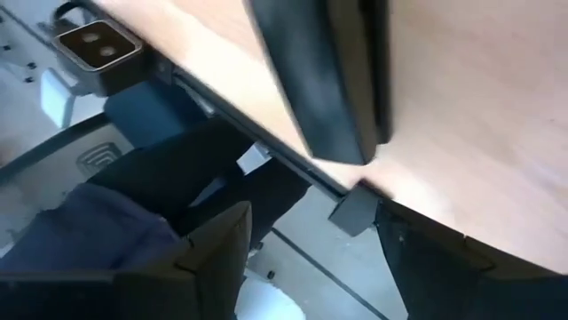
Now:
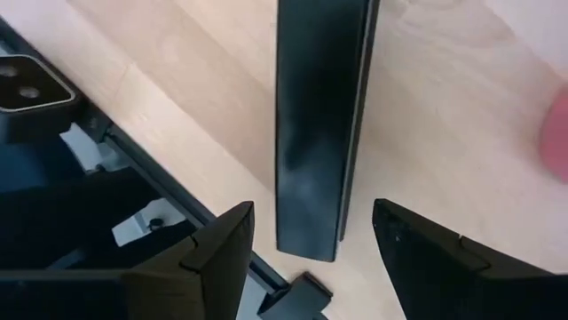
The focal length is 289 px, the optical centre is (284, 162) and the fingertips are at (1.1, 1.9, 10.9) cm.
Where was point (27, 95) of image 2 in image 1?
[106, 54]
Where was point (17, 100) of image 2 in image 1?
[100, 59]
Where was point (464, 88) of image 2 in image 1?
out of view
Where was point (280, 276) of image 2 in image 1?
[340, 185]
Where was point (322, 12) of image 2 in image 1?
out of view
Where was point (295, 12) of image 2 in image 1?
out of view
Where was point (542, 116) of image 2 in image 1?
out of view
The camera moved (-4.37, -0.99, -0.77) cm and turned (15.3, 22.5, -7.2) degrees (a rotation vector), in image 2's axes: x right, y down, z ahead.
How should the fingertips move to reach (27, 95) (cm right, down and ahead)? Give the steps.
Match in image 1: (106, 54)
Lens distortion: small
Without the rotation = (106, 54) rotated by (-15.3, -22.5, 7.2) degrees = (-65, 75)
Disparity in x = -65 - 27 = -92 px
Pixels from centre = -65 - 284 = -349 px
Depth = (focal length * move right - pixels from centre * move ahead) / disparity = (289 * (-4.37) - (-349) * (-0.77)) / (-92) = (-1262.93 - 268.73) / (-92) = -1531.66 / (-92) = 16.6 cm
Right of the camera ≈ -15.0 cm
Down from the camera ≈ -3.9 cm
From the fingertips = (right, down, depth) - fingertips = (-15.0, -3.9, 16.6) - (1.1, 1.9, 10.9) = (-16.1, -5.8, 5.7) cm
Is that point where the fingertips would close? no
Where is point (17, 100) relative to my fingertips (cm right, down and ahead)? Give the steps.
Match in image 1: (100, 59)
Lens distortion: small
Without the rotation = (100, 59) rotated by (-15.3, -22.5, 7.2) degrees = (-78, 79)
Disparity in x = -78 - 17 = -95 px
Pixels from centre = -78 - 284 = -362 px
Depth = (focal length * move right - pixels from centre * move ahead) / disparity = (289 * (-4.37) - (-362) * (-0.77)) / (-95) = (-1262.93 - 278.74) / (-95) = -1541.67 / (-95) = 16.2 cm
Right of the camera ≈ -15.2 cm
Down from the camera ≈ -3.5 cm
From the fingertips = (right, down, depth) - fingertips = (-15.2, -3.5, 16.2) - (1.1, 1.9, 10.9) = (-16.3, -5.4, 5.3) cm
Is that point where the fingertips would close? no
